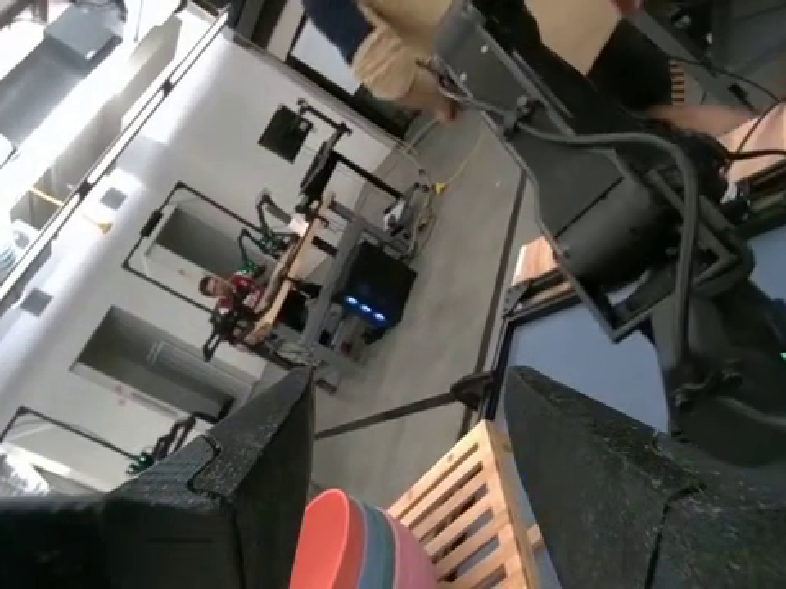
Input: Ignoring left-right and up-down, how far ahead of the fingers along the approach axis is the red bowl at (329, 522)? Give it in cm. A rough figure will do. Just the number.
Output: 22
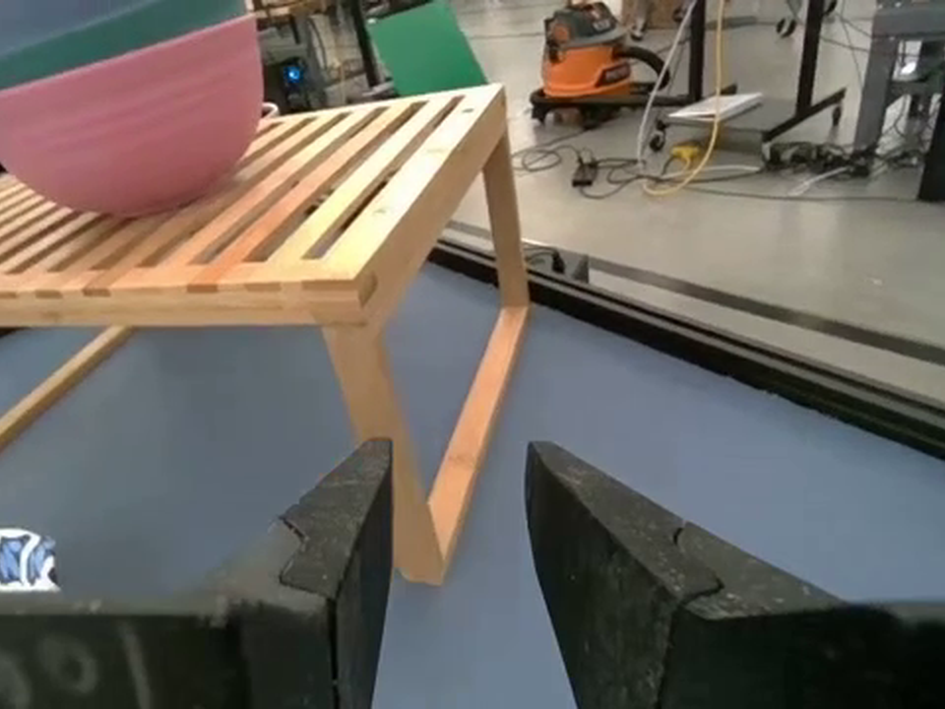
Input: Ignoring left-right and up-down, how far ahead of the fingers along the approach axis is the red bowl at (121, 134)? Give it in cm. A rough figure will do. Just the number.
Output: 19
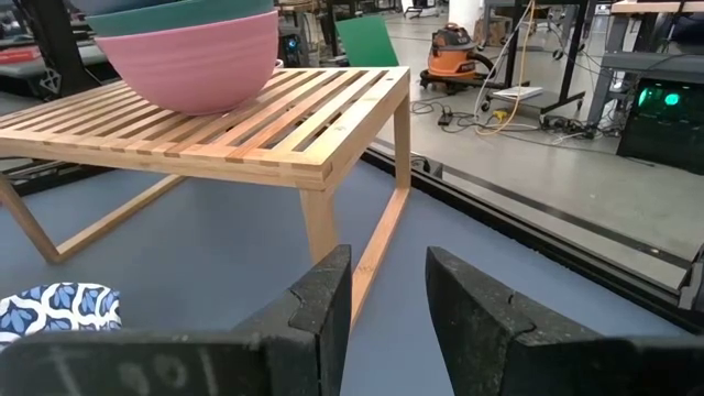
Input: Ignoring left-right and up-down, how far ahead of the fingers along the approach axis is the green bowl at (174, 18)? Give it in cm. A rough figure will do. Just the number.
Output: 19
